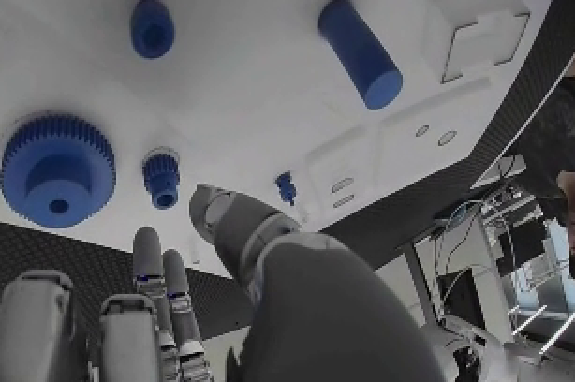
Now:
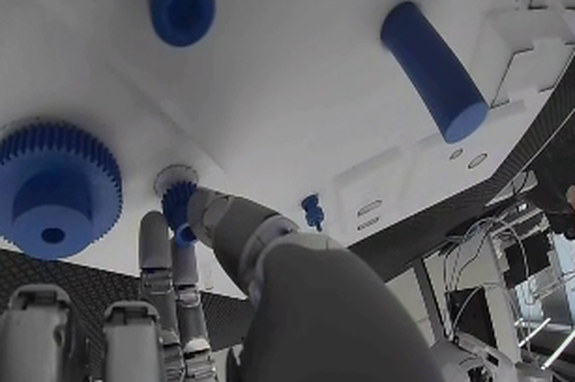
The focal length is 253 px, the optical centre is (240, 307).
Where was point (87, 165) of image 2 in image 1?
[87, 148]
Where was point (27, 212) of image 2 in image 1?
[37, 187]
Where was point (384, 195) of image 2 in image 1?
[355, 173]
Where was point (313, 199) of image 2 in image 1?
[286, 176]
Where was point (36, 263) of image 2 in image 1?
[41, 238]
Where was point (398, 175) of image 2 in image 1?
[365, 152]
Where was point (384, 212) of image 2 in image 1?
[359, 190]
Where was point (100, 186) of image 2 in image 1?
[97, 165]
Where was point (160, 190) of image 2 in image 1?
[146, 169]
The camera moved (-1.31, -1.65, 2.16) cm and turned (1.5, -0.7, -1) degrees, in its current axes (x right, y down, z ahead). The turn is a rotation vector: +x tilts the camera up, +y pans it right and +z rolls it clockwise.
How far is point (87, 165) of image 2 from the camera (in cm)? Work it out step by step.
Same point in image 1: (87, 148)
Lens distortion: too large to triangulate
Estimated depth: about 7.7 cm
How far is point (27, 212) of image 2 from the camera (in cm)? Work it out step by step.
Same point in image 1: (37, 187)
Lens distortion: too large to triangulate
Estimated depth: about 6.9 cm
